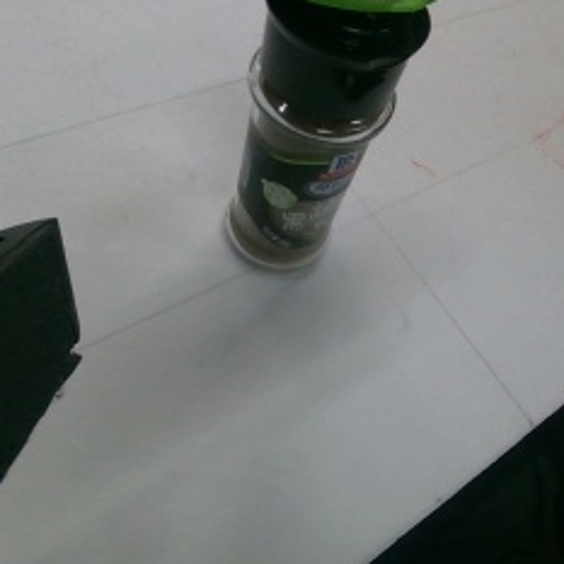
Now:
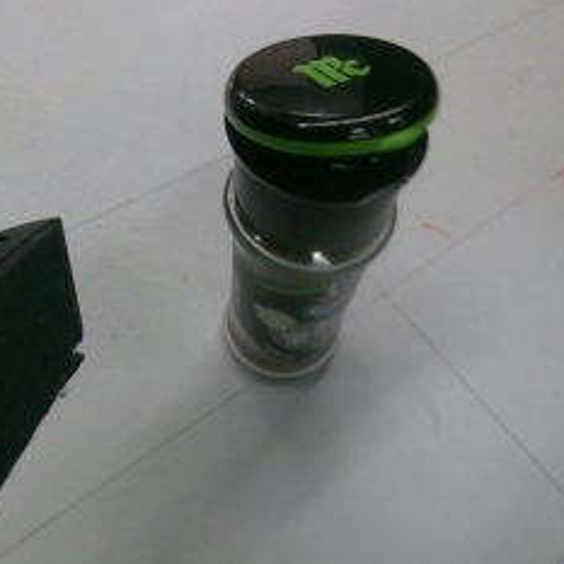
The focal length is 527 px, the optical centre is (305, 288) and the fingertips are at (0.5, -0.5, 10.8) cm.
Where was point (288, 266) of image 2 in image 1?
[298, 133]
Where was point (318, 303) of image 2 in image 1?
[319, 180]
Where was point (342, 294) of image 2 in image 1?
[341, 174]
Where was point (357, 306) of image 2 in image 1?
[345, 219]
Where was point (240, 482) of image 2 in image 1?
[228, 351]
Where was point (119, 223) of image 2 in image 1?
[136, 123]
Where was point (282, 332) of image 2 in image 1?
[282, 212]
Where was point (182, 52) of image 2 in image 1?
out of view
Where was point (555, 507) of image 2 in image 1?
[501, 405]
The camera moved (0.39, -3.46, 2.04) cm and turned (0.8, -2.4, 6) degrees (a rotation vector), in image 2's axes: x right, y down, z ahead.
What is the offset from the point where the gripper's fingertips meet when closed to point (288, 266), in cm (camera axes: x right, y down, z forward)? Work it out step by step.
In image 1: (298, 133)
Lens distortion: small
Without the rotation = (298, 133) rotated by (-0.8, 2.4, -6) degrees = (304, 141)
Disparity in y = 141 - 266 = -125 px
Pixels from centre = 141 - 288 = -147 px
Depth = (focal length × move down - pixels from centre × move ahead) / disparity = (527 × (-3.46) - (-147) × 2.04) / (-125) = (-1823.42 - (-299.88)) / (-125) = -1523.54 / (-125) = 12.2 cm
Right of the camera = (x - centre x) × depth / focal length = (288 - 305) × 12.2 / 527 = -0.4 cm
Down from the camera = (y - centre y) × depth / focal length = (266 - 288) × 12.2 / 527 = -0.5 cm
From the fingertips = (right, down, depth) - fingertips = (-0.4, -0.5, 12.2) - (0.5, -0.5, 10.8) = (-0.9, 0.0, 1.4) cm
Between the fingers? maybe
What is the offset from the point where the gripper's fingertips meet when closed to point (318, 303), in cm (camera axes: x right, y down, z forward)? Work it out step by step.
In image 1: (319, 180)
Lens distortion: small
Without the rotation = (319, 180) rotated by (-0.8, 2.4, -6) degrees = (330, 185)
Disparity in y = 185 - 303 = -118 px
Pixels from centre = 185 - 288 = -103 px
Depth = (focal length × move down - pixels from centre × move ahead) / disparity = (527 × (-3.46) - (-103) × 2.04) / (-118) = (-1823.42 - (-210.12)) / (-118) = -1613.3 / (-118) = 13.7 cm
Right of the camera = (x - centre x) × depth / focal length = (318 - 305) × 13.7 / 527 = 0.3 cm
Down from the camera = (y - centre y) × depth / focal length = (303 - 288) × 13.7 / 527 = 0.4 cm
From the fingertips = (right, down, depth) - fingertips = (0.3, 0.4, 13.7) - (0.5, -0.5, 10.8) = (-0.2, 0.9, 2.9) cm
Between the fingers? no
